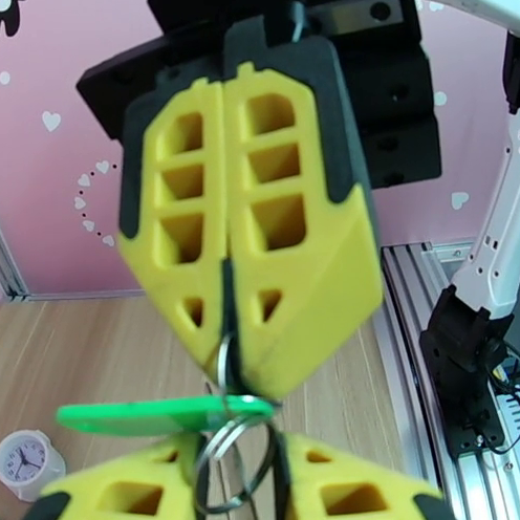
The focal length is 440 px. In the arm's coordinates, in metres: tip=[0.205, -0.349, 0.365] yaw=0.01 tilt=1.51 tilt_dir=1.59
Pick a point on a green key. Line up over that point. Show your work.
Green key: at (146, 415)
Spot straight below the gripper: (250, 446)
Error right in the picture ≈ -0.016 m
Error up in the picture ≈ -0.006 m (as if seen from straight overhead; perspective puts the point's pixel above the landing spot)
Picture right, in the arm's axes = (cos(yaw), sin(yaw)) = (cos(0.01), sin(0.01)) = (1.000, 0.010)
Picture up, in the arm's axes = (-sin(yaw), cos(yaw)) = (-0.010, 1.000)
Move = error right * picture right + error up * picture up = -0.016 * (1.000, 0.010) + (-0.006) * (-0.010, 1.000) = (-0.016, -0.006) m
New position = tip + move = (0.205, -0.349) + (-0.016, -0.006) = (0.189, -0.355) m
Distance to move = sqrt((-0.016)^2 + (-0.006)^2) = 0.017 m
Lined up already (within 0.02 m)? 0.017 < 0.02, so yes
